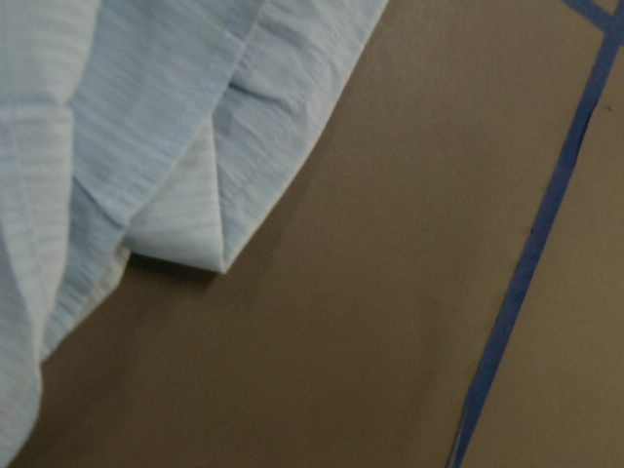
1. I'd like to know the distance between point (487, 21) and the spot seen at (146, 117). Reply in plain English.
Estimated: 15.4 centimetres.
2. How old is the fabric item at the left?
I can't tell its age from a photo.
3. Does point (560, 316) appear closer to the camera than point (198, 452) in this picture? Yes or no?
no
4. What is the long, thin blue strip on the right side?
Looks like blue tape
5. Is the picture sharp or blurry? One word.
Blurry
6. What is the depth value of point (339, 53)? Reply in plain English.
Around 17.9 centimetres.
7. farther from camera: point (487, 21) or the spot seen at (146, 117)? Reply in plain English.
Point (487, 21) is the more distant one.
